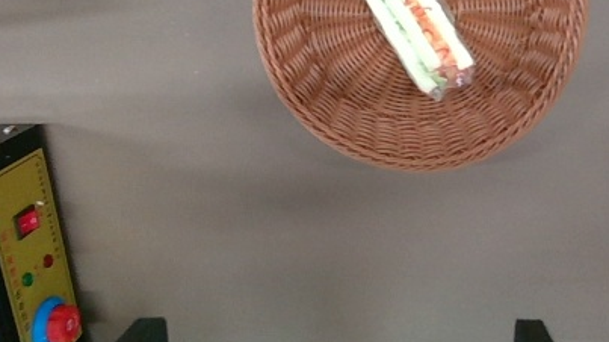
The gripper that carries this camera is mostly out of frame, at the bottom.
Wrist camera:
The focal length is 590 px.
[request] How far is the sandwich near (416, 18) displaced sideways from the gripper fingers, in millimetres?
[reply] I'd say 36 mm to the right.
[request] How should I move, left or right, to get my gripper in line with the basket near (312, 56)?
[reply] My answer: left.
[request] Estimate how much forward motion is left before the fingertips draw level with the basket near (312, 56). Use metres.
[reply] I'd say 0.421 m.
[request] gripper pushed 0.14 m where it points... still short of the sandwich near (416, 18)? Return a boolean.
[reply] true
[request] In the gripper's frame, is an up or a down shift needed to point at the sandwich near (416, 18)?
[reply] It's up in the gripper's frame.
